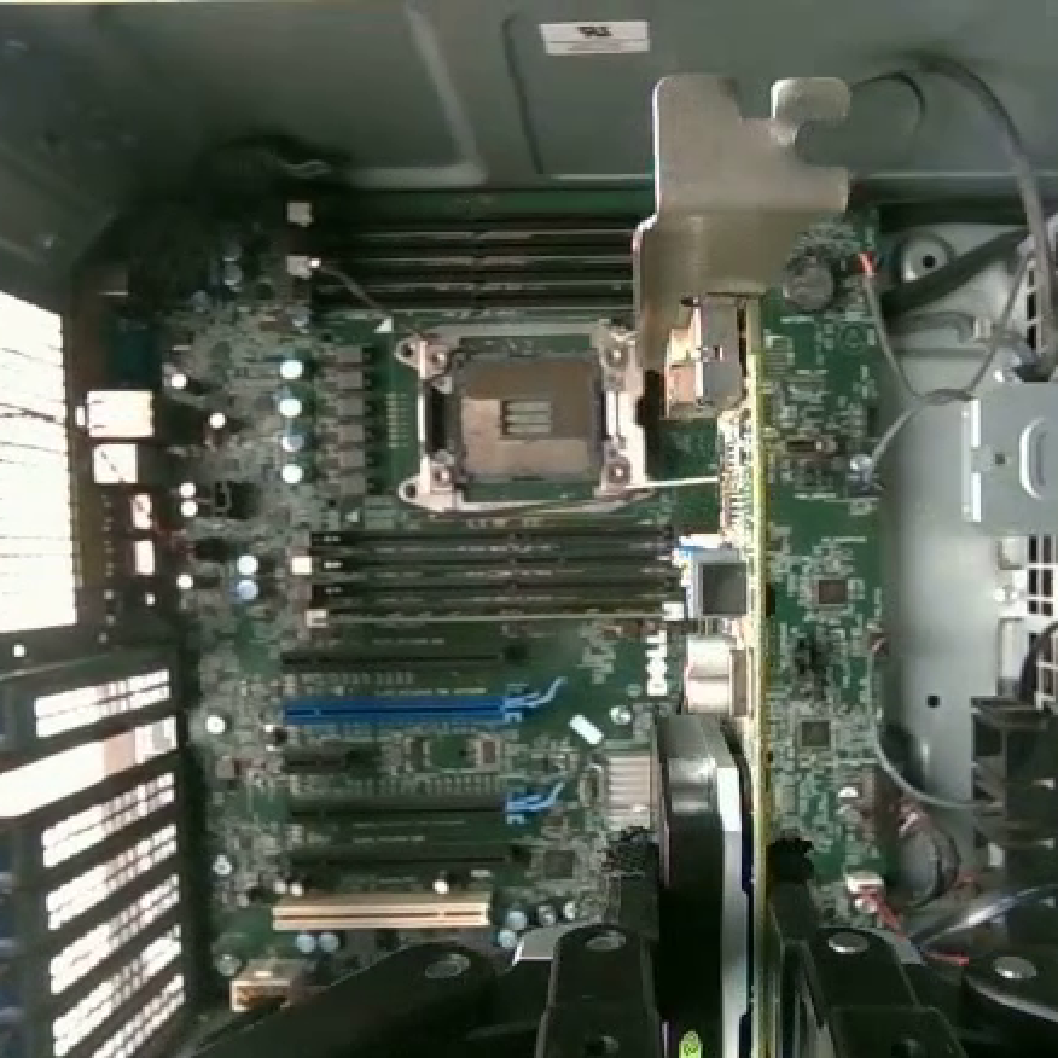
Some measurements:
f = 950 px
Operator: the CPU socket @ (527, 404), width
[cm] Just the number.
Robot: 8.7
Operator: For this image, determine the depth of the CPU socket @ (527, 404). [cm] Just the number.
Robot: 38.2
